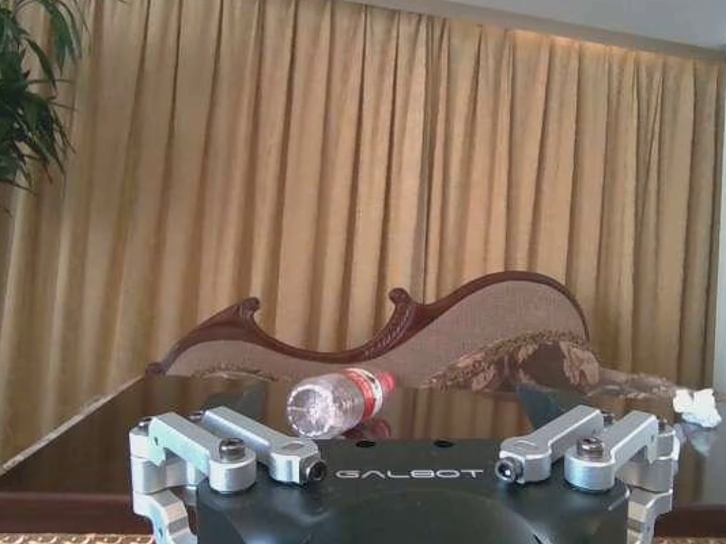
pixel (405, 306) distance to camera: 2.07m
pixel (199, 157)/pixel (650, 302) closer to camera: Pixel (199, 157)
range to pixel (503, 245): 2.71m
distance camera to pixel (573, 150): 2.81m
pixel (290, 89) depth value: 2.56m
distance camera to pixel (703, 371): 2.86m
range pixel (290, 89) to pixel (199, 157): 0.54m
